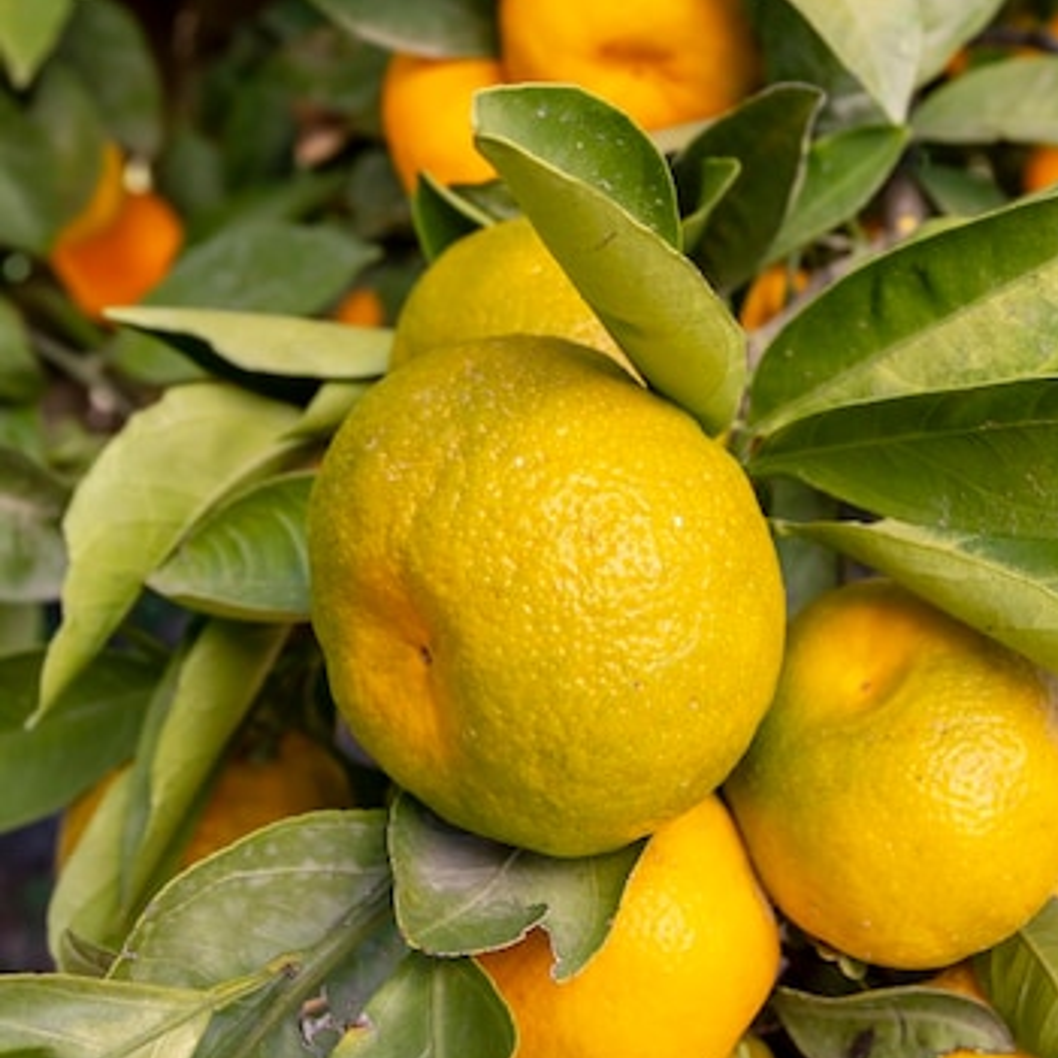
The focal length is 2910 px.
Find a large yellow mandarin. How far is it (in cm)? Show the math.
Location: (539, 590)
Opposite edges: (418, 355), (660, 820)
Span in the image = √((660 - 418)² + (820 - 355)²) = 524 px
True span ≈ 7.3 cm
Depth = focal length · true span / span in the image = 2910 · 7.3 / 524 = 40.5 cm
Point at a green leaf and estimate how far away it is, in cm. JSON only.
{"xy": [980, 297], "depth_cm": 43.6}
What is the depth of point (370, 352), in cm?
50.4
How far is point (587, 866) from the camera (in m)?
0.425
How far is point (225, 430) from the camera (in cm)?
50.4
